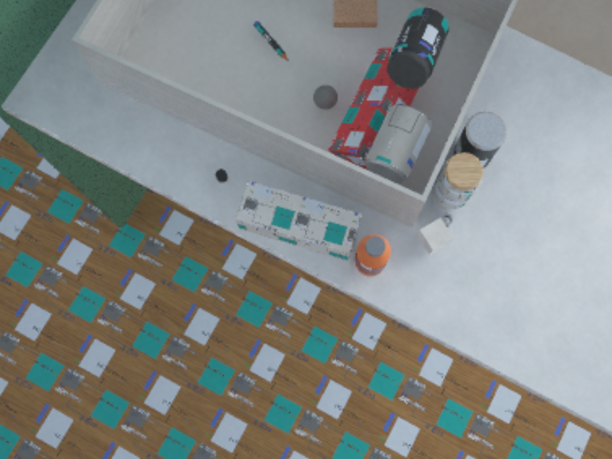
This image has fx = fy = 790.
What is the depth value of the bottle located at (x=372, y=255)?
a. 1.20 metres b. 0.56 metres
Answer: a
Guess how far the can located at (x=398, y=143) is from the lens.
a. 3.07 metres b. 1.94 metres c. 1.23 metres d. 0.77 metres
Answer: c
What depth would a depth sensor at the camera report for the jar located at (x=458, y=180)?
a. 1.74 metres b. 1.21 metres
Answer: b
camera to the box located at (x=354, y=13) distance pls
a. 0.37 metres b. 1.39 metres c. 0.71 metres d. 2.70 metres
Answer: b
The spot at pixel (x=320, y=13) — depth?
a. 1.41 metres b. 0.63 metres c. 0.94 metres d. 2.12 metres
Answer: a
